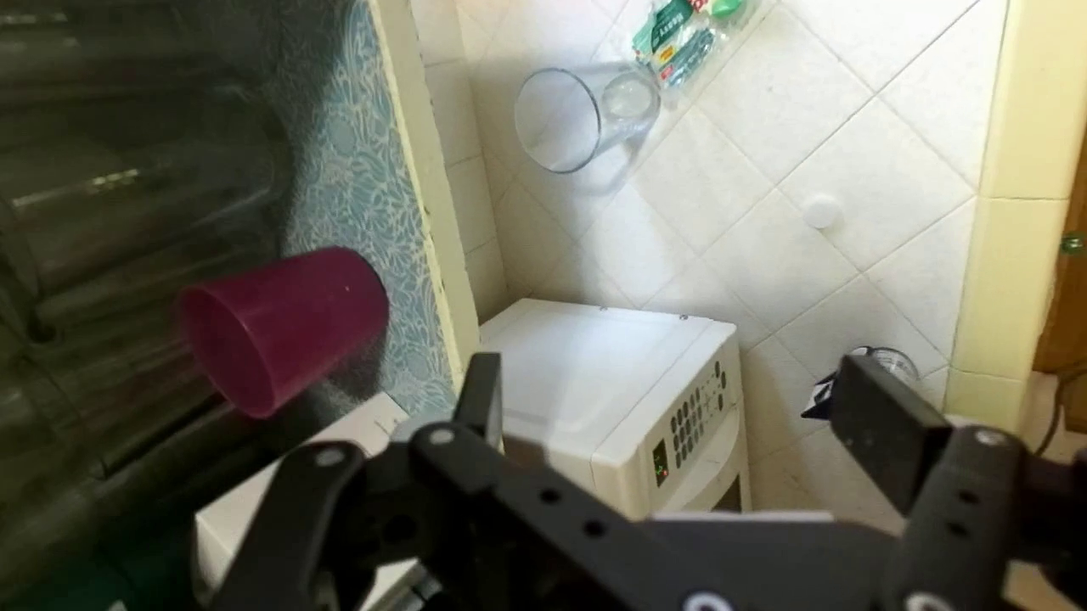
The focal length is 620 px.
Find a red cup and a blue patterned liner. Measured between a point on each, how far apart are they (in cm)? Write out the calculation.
Red cup: pixel (293, 326), depth ≈ 30.3 cm
Blue patterned liner: pixel (344, 161), depth ≈ 32.6 cm
Offset in the image plane ≈ 8.7 cm
Depth offset = 32.6 - 30.3 = 2.3 cm
Distance = sqrt(offset in the image plane^2 + depth offset^2) = sqrt(8.7^2 + 2.3^2) = 9.0 cm
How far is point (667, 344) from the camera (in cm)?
61.2
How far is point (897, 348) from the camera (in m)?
0.564
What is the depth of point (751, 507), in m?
0.741
